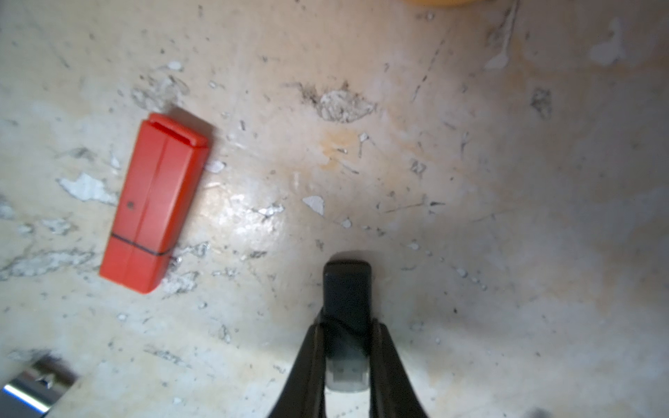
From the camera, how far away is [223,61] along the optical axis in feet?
0.20

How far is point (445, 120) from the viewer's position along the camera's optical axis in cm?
7.0

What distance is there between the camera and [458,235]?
81 millimetres

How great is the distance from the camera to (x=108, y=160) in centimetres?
6.8

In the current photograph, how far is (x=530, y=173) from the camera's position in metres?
0.08

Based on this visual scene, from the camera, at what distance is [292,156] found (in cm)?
7.1

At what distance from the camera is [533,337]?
0.10m

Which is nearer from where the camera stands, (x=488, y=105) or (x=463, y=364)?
(x=488, y=105)

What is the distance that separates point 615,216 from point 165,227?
0.488 feet

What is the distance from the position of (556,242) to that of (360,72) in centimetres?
8.7

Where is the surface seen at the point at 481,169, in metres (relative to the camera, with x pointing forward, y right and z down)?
(0.075, 0.046, -0.011)

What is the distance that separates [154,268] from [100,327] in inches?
1.47

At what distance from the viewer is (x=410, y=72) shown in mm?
66

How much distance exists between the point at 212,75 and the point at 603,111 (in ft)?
0.38

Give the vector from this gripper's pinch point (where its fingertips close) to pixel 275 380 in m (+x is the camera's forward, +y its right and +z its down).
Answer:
(0.000, -0.026, 0.016)

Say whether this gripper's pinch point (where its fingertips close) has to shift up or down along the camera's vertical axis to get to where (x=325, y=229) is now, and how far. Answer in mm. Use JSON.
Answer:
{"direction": "up", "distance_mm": 43}

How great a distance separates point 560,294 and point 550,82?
0.239 ft

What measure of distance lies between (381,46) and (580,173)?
0.246 ft

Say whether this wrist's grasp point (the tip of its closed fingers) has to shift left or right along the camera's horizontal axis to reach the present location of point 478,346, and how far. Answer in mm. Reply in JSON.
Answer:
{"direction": "right", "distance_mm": 56}

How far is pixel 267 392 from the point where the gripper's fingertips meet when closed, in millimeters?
37

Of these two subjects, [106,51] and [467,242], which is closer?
[106,51]

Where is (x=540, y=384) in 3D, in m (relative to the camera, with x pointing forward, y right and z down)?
(0.102, 0.088, 0.073)

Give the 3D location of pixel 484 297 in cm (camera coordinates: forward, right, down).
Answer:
(8.9, 5.5, 3.3)

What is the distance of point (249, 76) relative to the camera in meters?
0.06

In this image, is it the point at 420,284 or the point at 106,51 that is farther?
the point at 420,284
